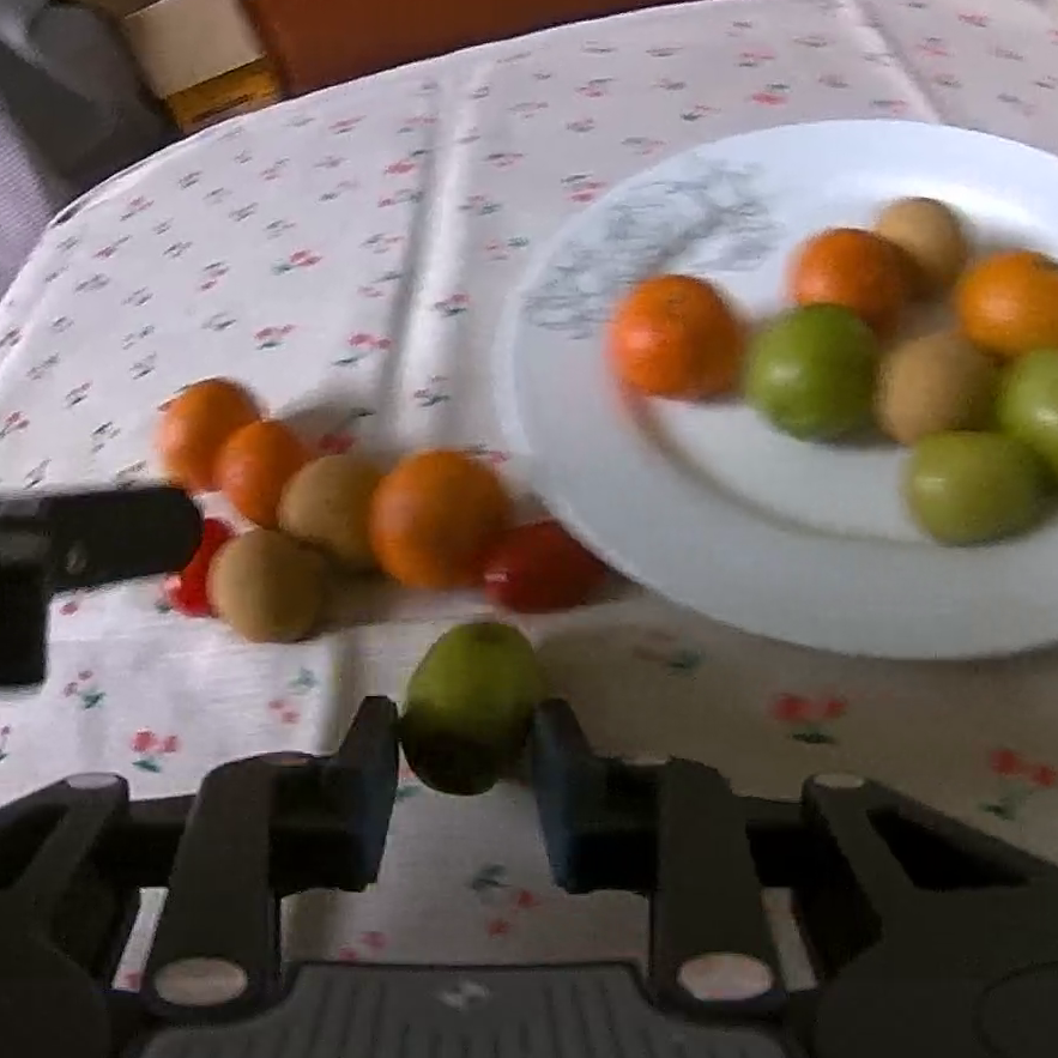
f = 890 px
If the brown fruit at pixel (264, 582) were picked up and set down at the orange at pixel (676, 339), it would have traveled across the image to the right.
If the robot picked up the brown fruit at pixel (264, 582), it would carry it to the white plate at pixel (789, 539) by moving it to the right in the frame.
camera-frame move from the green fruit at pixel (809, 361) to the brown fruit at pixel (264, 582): 120mm left, 49mm down and 20mm forward
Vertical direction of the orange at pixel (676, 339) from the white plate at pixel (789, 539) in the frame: up
